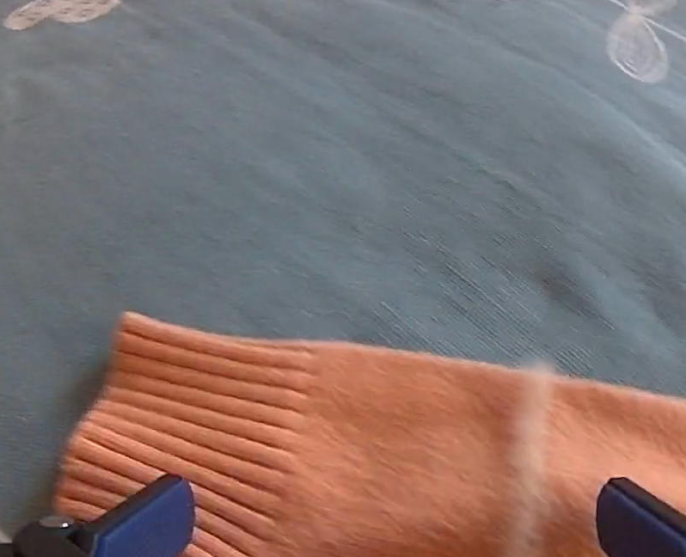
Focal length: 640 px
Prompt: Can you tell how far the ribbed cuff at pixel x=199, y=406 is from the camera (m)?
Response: About 0.172 m.

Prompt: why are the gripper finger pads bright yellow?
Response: They aren't, they're dark blue.

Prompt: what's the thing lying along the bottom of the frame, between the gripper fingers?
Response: It's a piece of knitted clothing, probably a sweater sleeve.

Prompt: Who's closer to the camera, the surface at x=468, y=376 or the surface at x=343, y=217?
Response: The surface at x=468, y=376.

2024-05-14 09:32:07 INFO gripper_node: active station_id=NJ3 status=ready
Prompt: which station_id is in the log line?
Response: NJ3

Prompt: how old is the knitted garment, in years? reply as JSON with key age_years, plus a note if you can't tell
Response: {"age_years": null, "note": "can't tell age from a photo"}

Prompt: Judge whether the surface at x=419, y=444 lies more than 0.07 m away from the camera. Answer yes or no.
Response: Yes.

